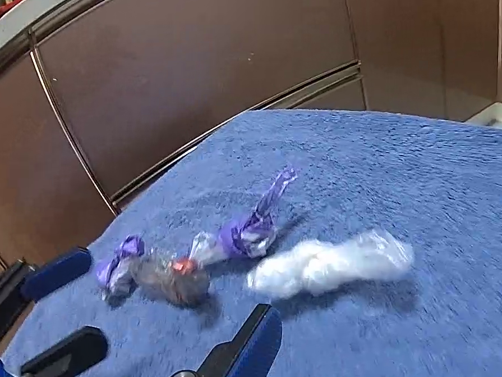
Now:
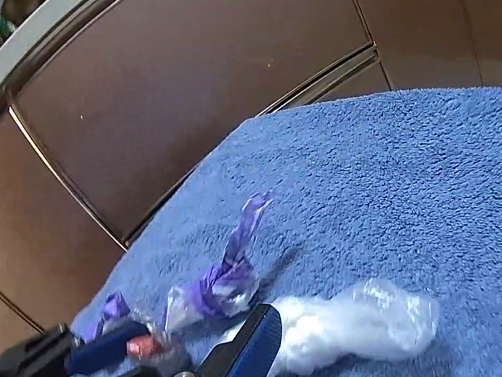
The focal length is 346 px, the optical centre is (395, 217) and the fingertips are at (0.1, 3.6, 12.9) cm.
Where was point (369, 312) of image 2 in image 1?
[372, 249]
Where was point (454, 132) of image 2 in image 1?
[425, 150]
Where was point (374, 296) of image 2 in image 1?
[376, 242]
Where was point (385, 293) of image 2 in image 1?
[383, 238]
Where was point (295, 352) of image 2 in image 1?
[315, 275]
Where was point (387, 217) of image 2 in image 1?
[373, 202]
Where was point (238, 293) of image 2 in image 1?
[261, 240]
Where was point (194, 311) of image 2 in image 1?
[221, 251]
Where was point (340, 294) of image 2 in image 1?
[346, 241]
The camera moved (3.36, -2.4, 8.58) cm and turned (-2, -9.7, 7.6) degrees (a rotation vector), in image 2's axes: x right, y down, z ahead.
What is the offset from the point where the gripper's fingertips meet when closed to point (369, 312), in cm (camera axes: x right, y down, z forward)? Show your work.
Same point in image 1: (372, 249)
Lens distortion: small
Without the rotation = (372, 249) rotated by (2, 9.7, -7.6) degrees = (434, 236)
Parallax in y = 236 - 312 = -76 px
Pixels from centre = 236 - 217 = 19 px
Depth = (focal length · move down - pixels from centre · move ahead) / parallax = (346 · (-2.4) - 19 · 8.58) / (-76) = (-830.4 - 163.02) / (-76) = -993.42 / (-76) = 13.1 cm
Right of the camera = (x - centre x) · depth / focal length = (369 - 395) · 13.1 / 346 = -1.0 cm
Down from the camera = (y - centre y) · depth / focal length = (312 - 217) · 13.1 / 346 = 3.6 cm
From the fingertips = (right, down, depth) - fingertips = (-1.0, 3.6, 13.1) - (0.1, 3.6, 12.9) = (-1.1, 0.0, 0.2) cm
If I closed now, would that point be between the fingertips? yes
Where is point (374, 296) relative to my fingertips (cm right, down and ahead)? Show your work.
Same point in image 1: (376, 242)
Lens distortion: small
Without the rotation = (376, 242) rotated by (2, 9.7, -7.6) degrees = (437, 228)
Parallax in y = 228 - 296 = -68 px
Pixels from centre = 228 - 217 = 11 px
Depth = (focal length · move down - pixels from centre · move ahead) / parallax = (346 · (-2.4) - 11 · 8.58) / (-68) = (-830.4 - 94.38) / (-68) = -924.78 / (-68) = 13.6 cm
Right of the camera = (x - centre x) · depth / focal length = (374 - 395) · 13.6 / 346 = -0.8 cm
Down from the camera = (y - centre y) · depth / focal length = (296 - 217) · 13.6 / 346 = 3.1 cm
From the fingertips = (right, down, depth) - fingertips = (-0.8, 3.1, 13.6) - (0.1, 3.6, 12.9) = (-0.9, -0.5, 0.7) cm
If I closed now, would that point be between the fingertips? maybe
